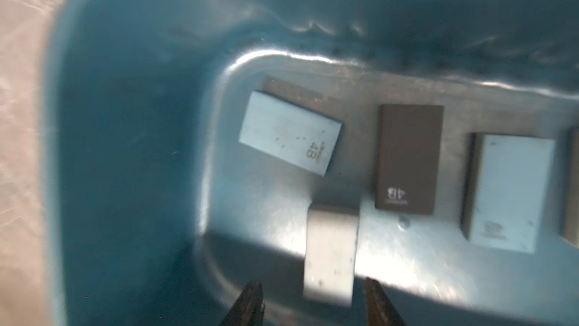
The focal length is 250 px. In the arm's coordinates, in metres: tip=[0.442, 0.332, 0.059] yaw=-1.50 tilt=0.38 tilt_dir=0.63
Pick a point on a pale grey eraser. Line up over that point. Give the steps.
Pale grey eraser: at (330, 255)
Going straight down, the gripper lands at: (326, 258)
Offset right in the image ≈ 0.001 m
Offset up in the image ≈ 0.002 m
Image right, in the arm's axes = (cos(yaw), sin(yaw)) = (cos(-1.50), sin(-1.50)) = (0.071, -0.997)
Image up, in the arm's axes = (-sin(yaw), cos(yaw)) = (0.997, 0.071)
Move = offset right * image right + offset up * image up = 0.001 * (0.071, -0.997) + 0.002 * (0.997, 0.071) = (0.002, -0.001) m
Target = tip + move = (0.442, 0.332) + (0.002, -0.001) = (0.444, 0.331) m
Distance to move = sqrt(0.002^2 + (-0.001)^2) = 0.002 m
Lined up before the move (within 0.02 m)? 0.002 < 0.02, so yes
